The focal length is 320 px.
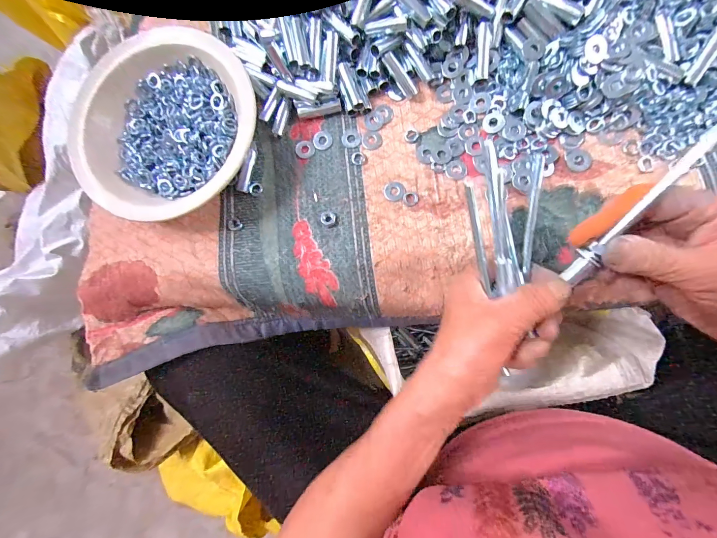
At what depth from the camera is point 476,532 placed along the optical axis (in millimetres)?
187

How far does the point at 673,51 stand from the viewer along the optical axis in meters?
0.25

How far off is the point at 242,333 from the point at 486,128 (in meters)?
0.31

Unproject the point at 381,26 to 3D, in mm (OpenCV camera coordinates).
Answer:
(20, -213, 282)

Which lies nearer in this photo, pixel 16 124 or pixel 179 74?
pixel 179 74

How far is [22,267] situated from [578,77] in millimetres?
937

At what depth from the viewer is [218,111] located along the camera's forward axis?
28.4 cm

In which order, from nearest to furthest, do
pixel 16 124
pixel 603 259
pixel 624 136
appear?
pixel 603 259
pixel 624 136
pixel 16 124

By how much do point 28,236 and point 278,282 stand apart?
0.71 m

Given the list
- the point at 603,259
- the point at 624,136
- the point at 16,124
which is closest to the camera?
the point at 603,259

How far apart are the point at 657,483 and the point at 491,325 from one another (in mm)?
142

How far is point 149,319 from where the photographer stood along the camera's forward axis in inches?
12.43

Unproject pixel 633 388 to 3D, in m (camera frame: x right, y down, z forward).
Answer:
(0.292, 0.127, 0.340)

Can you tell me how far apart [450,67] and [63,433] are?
1.32 m

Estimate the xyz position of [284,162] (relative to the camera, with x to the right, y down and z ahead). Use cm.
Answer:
(-7.2, -10.4, 31.0)

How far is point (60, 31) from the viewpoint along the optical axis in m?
0.68

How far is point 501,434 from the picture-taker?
0.975 feet

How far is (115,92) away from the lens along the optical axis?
0.29 m

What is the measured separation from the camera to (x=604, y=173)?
0.880 ft

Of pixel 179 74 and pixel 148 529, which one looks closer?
pixel 179 74

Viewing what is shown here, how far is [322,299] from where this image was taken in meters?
0.30

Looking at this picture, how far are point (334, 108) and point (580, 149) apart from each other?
0.22m

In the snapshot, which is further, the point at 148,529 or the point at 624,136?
the point at 148,529
